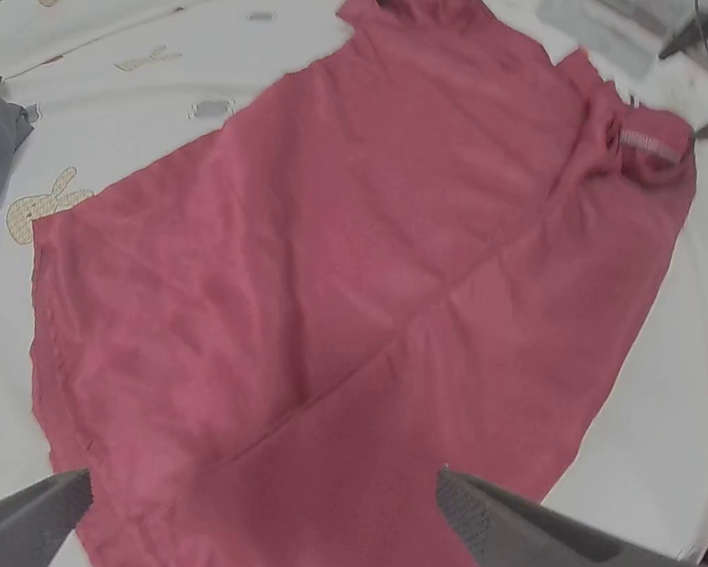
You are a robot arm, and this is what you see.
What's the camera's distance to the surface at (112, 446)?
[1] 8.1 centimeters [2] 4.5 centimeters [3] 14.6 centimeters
3
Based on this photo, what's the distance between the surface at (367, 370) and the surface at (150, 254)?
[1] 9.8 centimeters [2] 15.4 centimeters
2
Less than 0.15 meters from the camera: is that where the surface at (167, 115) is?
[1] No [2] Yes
1
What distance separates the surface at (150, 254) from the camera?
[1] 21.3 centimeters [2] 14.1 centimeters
1
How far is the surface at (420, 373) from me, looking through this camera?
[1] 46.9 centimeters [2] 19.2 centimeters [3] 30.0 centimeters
2
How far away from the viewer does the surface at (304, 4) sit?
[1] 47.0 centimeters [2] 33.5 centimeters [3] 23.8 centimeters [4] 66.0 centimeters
1
